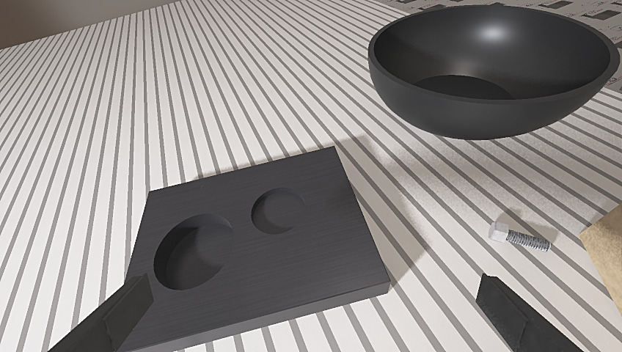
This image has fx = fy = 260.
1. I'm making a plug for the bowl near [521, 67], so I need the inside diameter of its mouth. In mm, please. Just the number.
129
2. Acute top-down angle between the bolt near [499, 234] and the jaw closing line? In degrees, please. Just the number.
27
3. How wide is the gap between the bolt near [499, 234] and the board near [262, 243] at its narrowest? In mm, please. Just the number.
59
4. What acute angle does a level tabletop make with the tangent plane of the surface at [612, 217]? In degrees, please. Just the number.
90
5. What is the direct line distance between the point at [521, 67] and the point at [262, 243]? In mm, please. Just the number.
228
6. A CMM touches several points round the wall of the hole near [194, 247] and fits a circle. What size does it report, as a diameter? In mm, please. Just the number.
43
